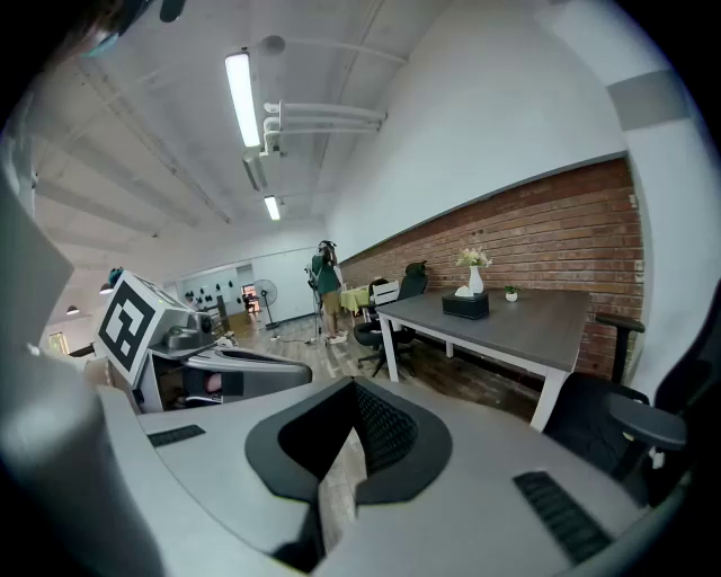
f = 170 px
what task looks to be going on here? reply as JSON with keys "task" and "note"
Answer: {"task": "unclear", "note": "no manipulation is plainly under way; the camera just looks out across the room"}
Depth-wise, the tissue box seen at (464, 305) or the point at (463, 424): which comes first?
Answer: The point at (463, 424)
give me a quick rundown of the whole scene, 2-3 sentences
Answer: Wide fisheye view of a white-ceilinged room with a part-brick wall on the right and tube lights overhead. A dark-topped table with white legs holds flowers, a black tissue box and a small potted plant, with black office chairs around it. Further back there's a person in a green top and a standing fan, and on the left a white cube with a black-and-white marker.
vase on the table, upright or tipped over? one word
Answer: Upright
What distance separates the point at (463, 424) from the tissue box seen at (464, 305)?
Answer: 0.81 m
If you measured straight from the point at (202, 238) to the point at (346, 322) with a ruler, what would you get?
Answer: 4.72 m
